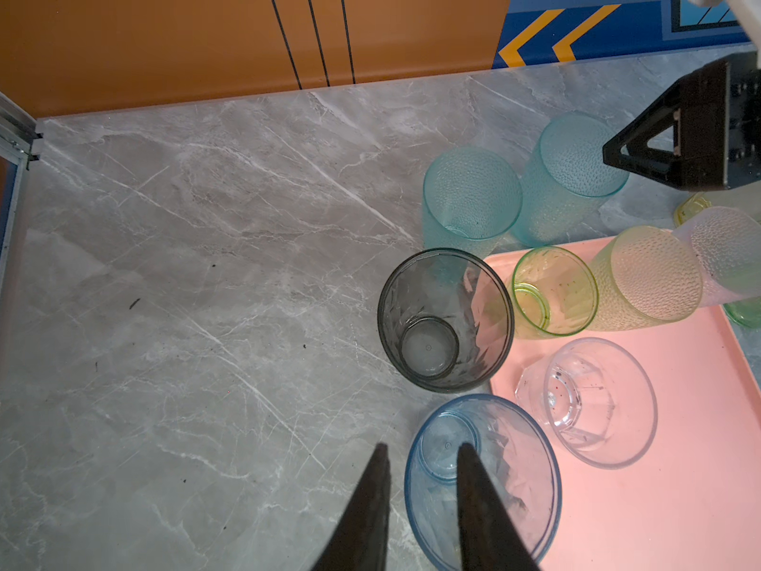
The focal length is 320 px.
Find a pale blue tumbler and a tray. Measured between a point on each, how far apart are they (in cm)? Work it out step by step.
Pale blue tumbler: at (472, 191), depth ≈ 25.0 cm
Tray: at (707, 506), depth ≈ 29.6 cm
Offset across the image ≈ 34.4 cm
Depth offset = 29.6 − 25.0 = 4.6 cm
Total distance = √(offset across the image² + depth offset²) = √(34.4² + 4.6²) = 34.7 cm
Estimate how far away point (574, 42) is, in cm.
46.8
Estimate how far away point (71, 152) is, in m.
0.359
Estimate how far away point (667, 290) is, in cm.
25.0
